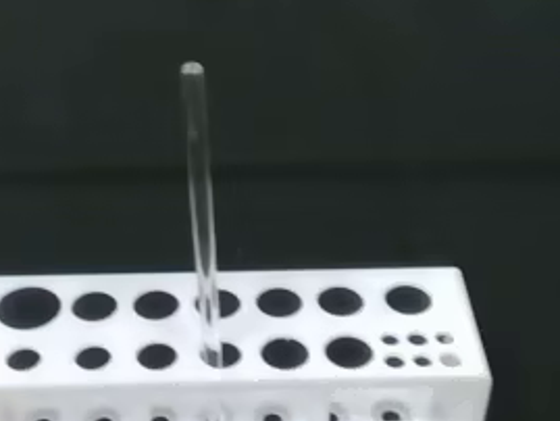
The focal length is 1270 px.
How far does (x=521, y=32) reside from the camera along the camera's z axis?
945 mm

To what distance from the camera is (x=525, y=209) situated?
2.592 feet

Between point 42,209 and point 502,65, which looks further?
point 502,65

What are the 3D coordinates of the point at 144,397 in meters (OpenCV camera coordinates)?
(-0.059, 0.082, 0.552)

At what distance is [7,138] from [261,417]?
13.06 inches

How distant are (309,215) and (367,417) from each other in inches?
8.73

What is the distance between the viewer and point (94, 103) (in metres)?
0.858

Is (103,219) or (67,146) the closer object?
(103,219)

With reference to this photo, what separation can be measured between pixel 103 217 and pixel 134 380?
0.767 ft

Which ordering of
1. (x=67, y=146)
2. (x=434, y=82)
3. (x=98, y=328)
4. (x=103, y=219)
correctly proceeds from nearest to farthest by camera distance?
(x=98, y=328) < (x=103, y=219) < (x=67, y=146) < (x=434, y=82)

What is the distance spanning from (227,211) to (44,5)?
277 mm

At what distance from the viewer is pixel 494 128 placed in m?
0.853

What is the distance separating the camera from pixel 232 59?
0.903m

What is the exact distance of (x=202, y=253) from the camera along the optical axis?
51.2 cm

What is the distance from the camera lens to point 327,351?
578 millimetres

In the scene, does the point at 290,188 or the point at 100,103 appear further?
the point at 100,103

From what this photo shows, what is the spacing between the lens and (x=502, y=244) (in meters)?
0.764

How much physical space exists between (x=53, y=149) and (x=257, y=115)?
0.139 meters

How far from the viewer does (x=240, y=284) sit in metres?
0.598

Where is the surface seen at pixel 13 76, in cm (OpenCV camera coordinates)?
(-18.6, -9.4, 87.8)

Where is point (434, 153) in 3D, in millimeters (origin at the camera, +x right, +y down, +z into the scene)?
(99, -37, 828)

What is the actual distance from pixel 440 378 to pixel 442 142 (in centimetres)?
30.5

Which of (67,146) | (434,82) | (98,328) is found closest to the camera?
(98,328)
